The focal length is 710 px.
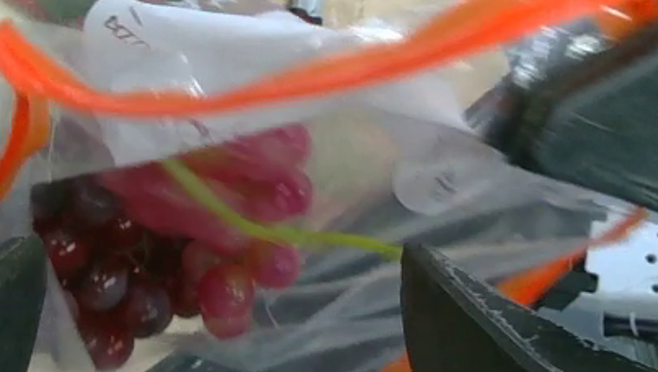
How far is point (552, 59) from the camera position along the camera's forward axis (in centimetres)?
12.3

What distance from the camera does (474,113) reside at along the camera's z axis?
12.5 centimetres

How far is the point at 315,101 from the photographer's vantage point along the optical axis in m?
0.116

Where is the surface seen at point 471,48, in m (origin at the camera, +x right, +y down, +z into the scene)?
(0.021, -0.021, 0.109)

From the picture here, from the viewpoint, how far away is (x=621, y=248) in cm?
47.0

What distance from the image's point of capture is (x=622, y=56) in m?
0.120

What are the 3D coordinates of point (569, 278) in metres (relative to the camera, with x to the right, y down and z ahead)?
(0.149, 0.057, 0.466)

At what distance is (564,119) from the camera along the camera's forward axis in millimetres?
116

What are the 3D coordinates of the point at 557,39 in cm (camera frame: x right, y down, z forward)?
(3.7, -2.4, 11.9)

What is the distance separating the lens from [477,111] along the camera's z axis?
124 millimetres

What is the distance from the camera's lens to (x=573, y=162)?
0.121 m

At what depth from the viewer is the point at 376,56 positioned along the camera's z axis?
4.39 inches
